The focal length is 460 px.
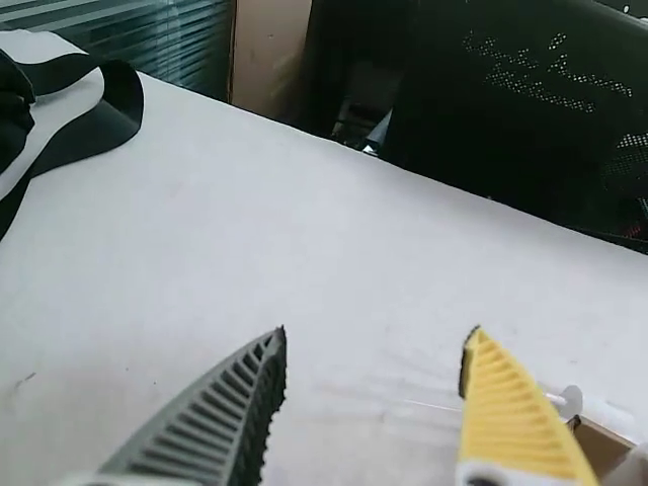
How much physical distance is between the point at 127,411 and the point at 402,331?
0.171 metres

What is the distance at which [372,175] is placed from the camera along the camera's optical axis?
1.449 ft

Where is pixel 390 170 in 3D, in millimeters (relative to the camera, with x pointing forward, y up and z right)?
(455, 72, 65)

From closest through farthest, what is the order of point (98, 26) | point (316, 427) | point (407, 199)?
point (316, 427) < point (407, 199) < point (98, 26)

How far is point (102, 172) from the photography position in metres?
0.361

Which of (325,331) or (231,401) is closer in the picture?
(231,401)

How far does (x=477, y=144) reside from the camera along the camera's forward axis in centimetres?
55.8

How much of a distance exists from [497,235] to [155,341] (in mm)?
299

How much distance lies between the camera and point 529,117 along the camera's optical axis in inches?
19.69

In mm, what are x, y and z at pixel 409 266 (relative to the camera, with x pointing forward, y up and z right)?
(356, -18, 66)

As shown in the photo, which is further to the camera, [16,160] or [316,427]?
[16,160]

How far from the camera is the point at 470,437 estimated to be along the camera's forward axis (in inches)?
3.50

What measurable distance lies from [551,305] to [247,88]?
36.02 inches

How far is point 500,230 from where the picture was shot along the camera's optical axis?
0.418 metres

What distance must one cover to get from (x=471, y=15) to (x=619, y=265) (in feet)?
0.905

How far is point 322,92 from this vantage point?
1588 millimetres

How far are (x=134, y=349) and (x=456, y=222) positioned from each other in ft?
0.938

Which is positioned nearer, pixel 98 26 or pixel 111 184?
pixel 111 184

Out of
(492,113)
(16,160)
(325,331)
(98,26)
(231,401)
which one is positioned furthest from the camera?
(98,26)

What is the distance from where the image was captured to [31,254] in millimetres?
288

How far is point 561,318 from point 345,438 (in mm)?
204

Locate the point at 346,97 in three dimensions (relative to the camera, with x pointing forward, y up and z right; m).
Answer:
(1.615, 0.513, 0.077)

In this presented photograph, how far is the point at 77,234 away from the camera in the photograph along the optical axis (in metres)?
0.309
